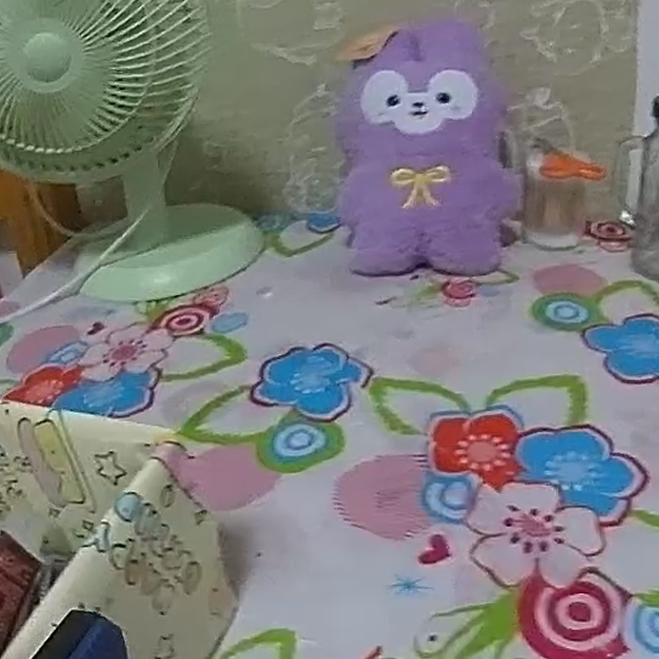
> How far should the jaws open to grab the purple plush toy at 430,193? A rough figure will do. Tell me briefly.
The purple plush toy at 430,193 has a width of 12 centimetres.
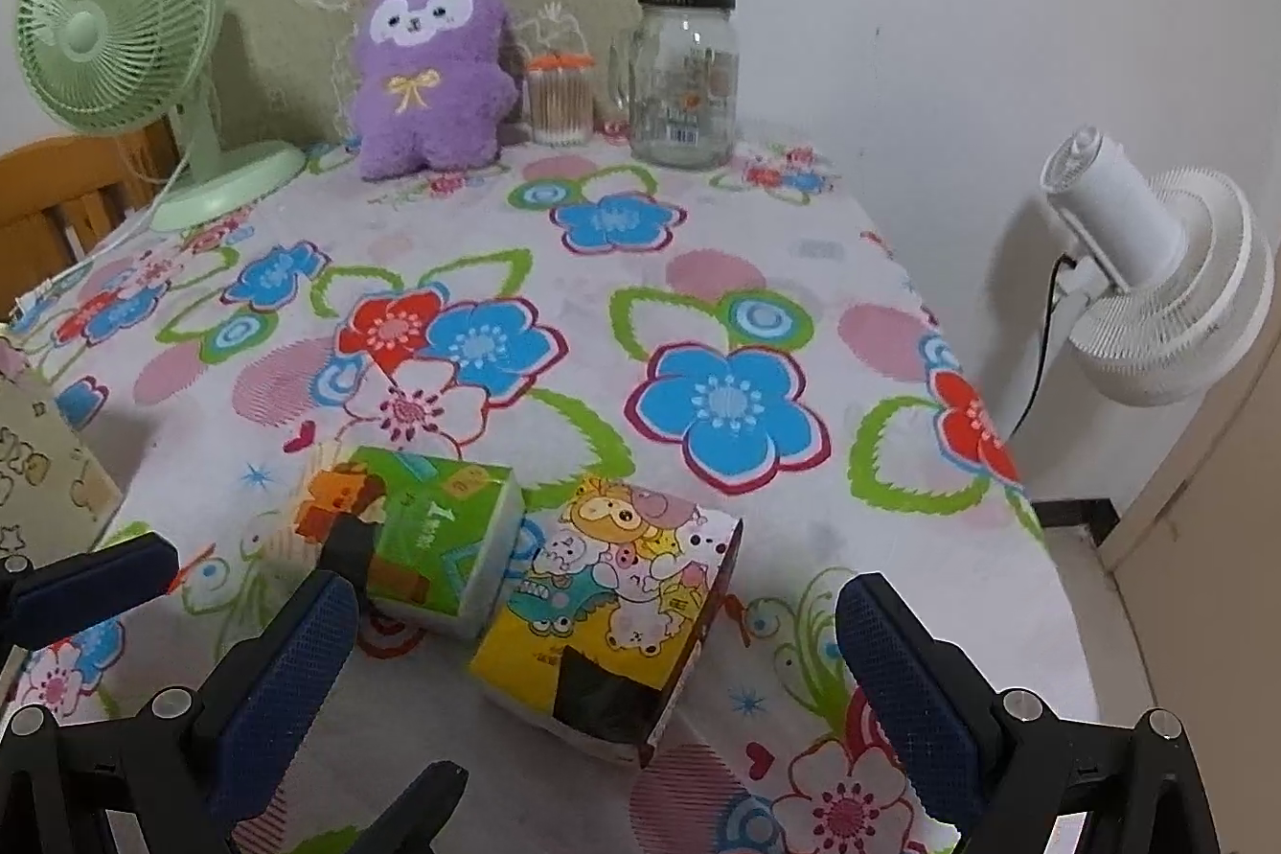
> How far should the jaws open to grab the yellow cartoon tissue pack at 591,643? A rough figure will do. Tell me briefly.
The yellow cartoon tissue pack at 591,643 has a width of 5 centimetres.
